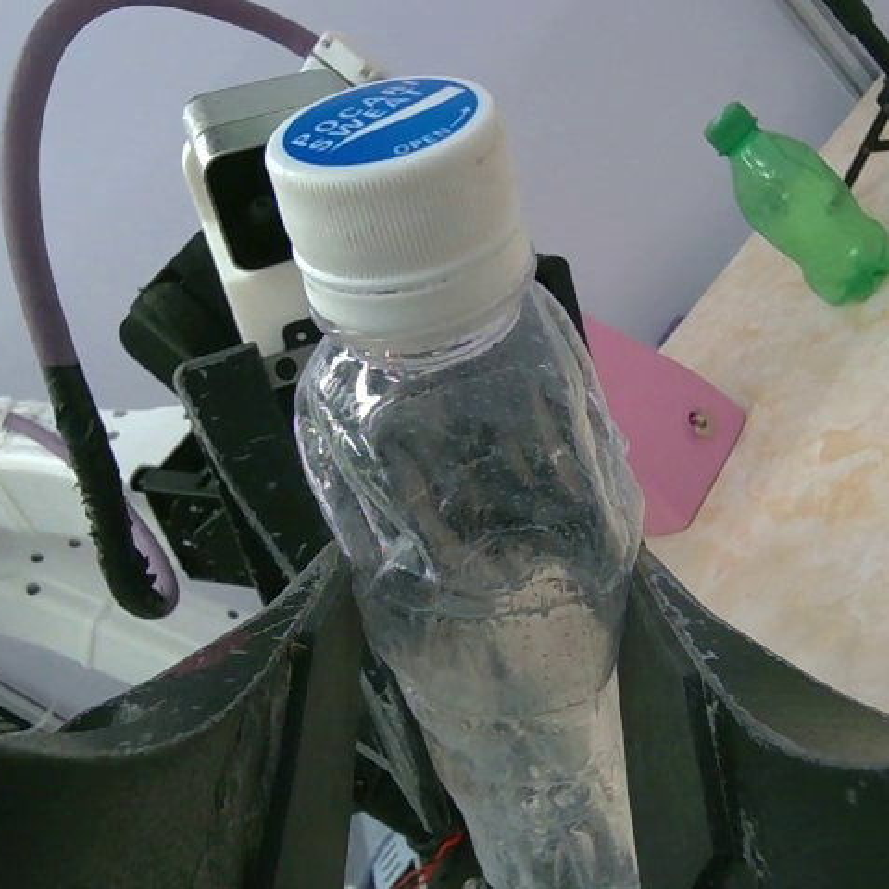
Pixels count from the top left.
Q: With the camera turning rightward, would whatever is at the centre of the current view leave the shot earlier or later than the green bottle at (801, 212)?
A: earlier
Q: For the green bottle at (801, 212) to be kept by the crop, which half of the frame should be trimmed off, left or right?
A: left
